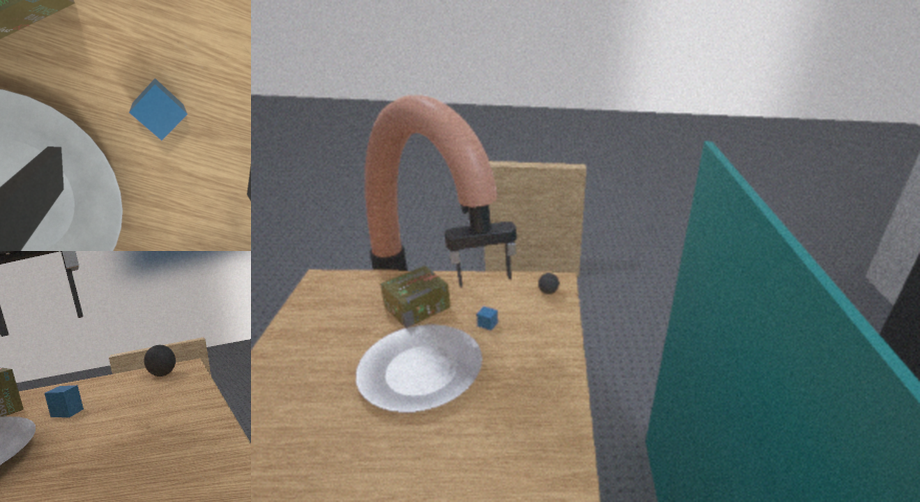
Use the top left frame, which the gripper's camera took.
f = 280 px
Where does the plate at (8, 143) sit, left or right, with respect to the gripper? left
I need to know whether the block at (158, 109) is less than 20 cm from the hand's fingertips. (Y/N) Y
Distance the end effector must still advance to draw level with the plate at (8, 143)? about 12.3 cm
